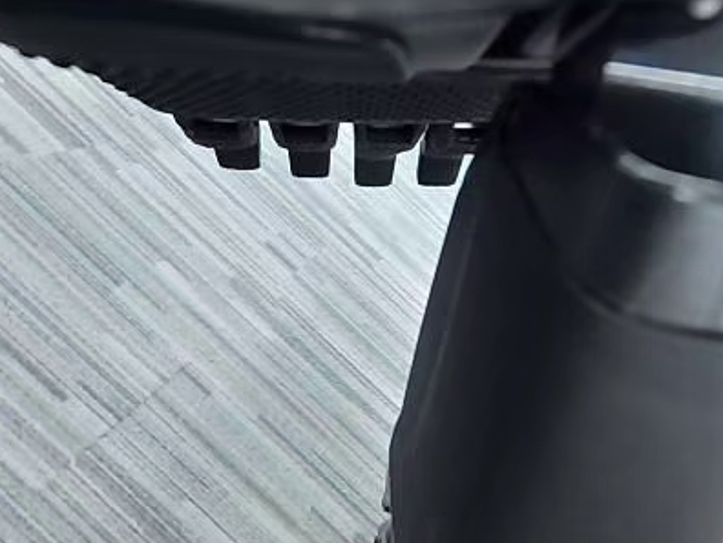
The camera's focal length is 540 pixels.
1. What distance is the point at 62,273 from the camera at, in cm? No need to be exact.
87 centimetres.
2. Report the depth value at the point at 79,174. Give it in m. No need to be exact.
1.03 metres.
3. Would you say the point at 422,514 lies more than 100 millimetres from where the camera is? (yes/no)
No.
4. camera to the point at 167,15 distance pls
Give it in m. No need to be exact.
0.04 metres.
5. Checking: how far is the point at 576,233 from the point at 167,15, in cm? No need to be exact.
4 centimetres.
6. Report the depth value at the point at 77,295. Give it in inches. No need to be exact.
34 inches.
